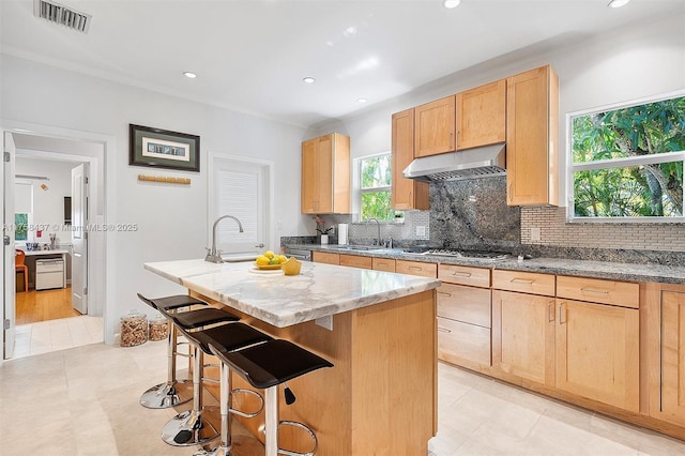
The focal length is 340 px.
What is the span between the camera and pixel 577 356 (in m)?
2.21

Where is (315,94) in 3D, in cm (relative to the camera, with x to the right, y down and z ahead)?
(-31, -153, 384)

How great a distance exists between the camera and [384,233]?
4.30m

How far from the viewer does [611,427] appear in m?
2.04

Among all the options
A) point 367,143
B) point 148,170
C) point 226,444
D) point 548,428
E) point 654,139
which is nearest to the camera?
point 226,444

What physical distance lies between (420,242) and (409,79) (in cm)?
175

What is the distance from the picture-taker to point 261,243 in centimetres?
469

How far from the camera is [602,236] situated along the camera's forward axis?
2607 mm

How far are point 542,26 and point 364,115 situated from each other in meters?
2.29

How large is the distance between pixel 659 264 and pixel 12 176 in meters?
5.35

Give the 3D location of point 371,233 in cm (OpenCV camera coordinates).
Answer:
(39, 8, 445)

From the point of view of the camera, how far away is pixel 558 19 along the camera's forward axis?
241 cm

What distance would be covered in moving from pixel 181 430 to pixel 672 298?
2.90m

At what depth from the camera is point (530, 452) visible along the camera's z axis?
5.93 feet

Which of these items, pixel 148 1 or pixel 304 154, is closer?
pixel 148 1

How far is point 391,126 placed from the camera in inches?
158

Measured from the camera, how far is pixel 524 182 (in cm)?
274

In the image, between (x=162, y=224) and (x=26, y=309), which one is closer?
(x=162, y=224)

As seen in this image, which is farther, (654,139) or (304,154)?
(304,154)

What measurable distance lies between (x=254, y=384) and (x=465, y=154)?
8.70 feet

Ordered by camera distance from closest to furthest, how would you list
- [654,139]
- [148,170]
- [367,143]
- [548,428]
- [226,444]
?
[226,444] → [548,428] → [654,139] → [148,170] → [367,143]

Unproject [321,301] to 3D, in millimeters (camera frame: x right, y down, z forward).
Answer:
(-80, 280, 1279)

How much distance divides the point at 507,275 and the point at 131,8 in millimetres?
3291
